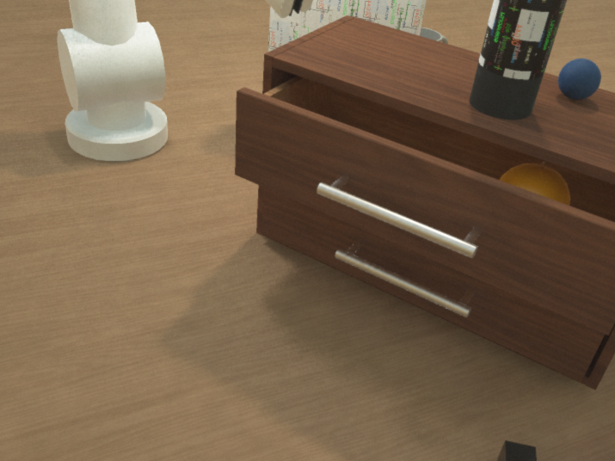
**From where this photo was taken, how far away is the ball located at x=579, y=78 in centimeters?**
63.3 cm

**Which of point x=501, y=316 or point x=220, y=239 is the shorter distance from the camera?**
point x=501, y=316

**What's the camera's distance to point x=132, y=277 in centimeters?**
73.6 cm

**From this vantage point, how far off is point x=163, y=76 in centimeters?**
90.0 cm

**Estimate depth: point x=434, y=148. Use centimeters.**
75.3 cm

